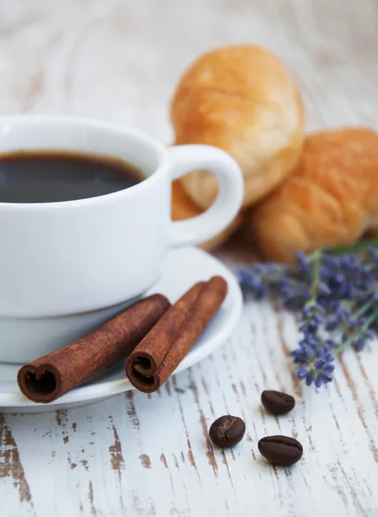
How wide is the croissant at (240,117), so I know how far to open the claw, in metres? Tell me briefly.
The croissant at (240,117): about 0.057 m.
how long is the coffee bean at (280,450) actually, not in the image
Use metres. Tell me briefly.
Roughly 0.012 m.
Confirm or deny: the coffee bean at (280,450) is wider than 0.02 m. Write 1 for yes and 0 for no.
0
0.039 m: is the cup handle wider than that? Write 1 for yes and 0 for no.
0
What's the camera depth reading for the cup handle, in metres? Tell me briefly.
Estimated at 0.392 m.
